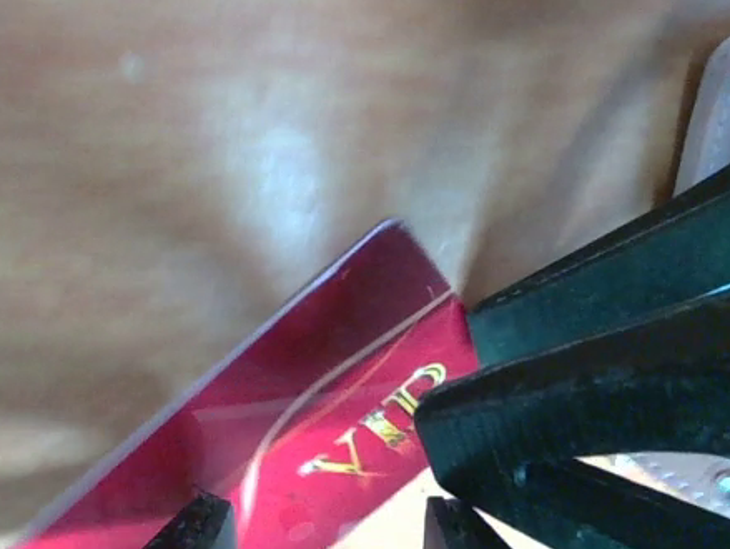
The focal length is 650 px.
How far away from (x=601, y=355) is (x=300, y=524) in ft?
0.231

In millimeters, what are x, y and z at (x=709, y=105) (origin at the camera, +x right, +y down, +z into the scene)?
(52, -26, 103)

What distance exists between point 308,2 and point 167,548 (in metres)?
0.061

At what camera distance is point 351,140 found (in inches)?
3.06

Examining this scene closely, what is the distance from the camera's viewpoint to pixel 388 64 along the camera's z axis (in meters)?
0.075

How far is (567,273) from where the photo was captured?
96 mm

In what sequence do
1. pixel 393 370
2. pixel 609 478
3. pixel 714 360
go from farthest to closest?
pixel 393 370 → pixel 609 478 → pixel 714 360

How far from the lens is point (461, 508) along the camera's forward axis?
86mm

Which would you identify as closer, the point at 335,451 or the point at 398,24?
the point at 398,24

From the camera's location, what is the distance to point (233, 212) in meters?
0.075

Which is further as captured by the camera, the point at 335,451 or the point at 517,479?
the point at 335,451

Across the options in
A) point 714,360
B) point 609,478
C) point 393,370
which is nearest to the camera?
point 714,360

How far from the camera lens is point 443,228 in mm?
92

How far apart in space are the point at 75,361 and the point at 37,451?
1.5cm

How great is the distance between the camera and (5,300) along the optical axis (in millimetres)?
67

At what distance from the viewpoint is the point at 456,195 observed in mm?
90

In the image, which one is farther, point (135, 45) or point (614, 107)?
point (614, 107)

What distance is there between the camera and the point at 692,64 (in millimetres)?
98

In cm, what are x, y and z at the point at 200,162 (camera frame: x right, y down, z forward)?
(-1.8, -1.2, 7.0)

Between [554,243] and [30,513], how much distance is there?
87mm

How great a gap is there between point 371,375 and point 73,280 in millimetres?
49

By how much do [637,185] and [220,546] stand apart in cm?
8.4

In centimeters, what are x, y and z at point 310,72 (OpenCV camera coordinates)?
(-0.6, -2.2, 7.1)
